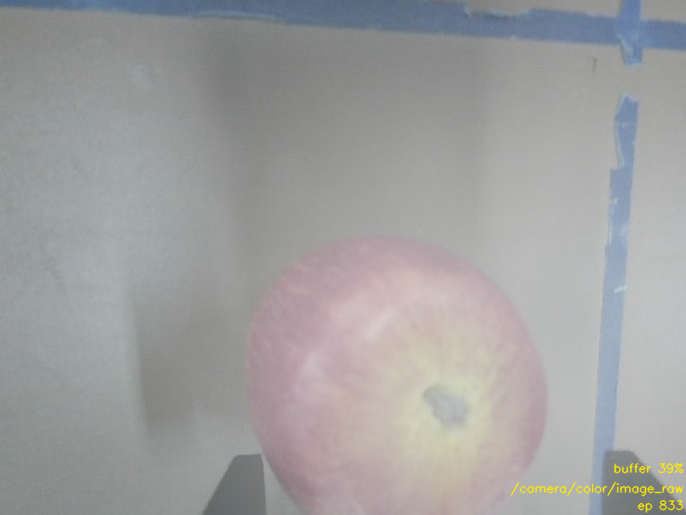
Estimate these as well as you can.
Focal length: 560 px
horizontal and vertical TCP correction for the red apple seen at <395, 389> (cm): left by 1.0 and up by 3.6
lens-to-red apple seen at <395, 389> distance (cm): 11.7
